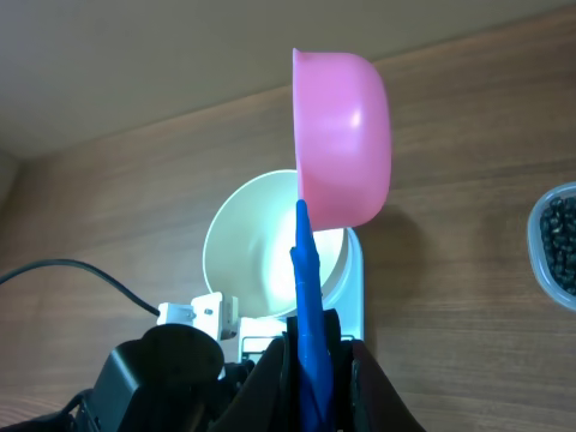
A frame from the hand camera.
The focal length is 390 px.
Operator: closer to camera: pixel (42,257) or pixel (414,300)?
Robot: pixel (414,300)
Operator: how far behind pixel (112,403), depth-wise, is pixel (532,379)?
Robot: 10.1 cm
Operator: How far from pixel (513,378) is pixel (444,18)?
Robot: 45.7 cm
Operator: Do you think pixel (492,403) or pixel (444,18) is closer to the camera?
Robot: pixel (492,403)
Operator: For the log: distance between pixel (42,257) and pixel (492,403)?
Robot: 78.0 cm
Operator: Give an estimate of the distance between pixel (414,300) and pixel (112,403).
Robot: 30.2 cm
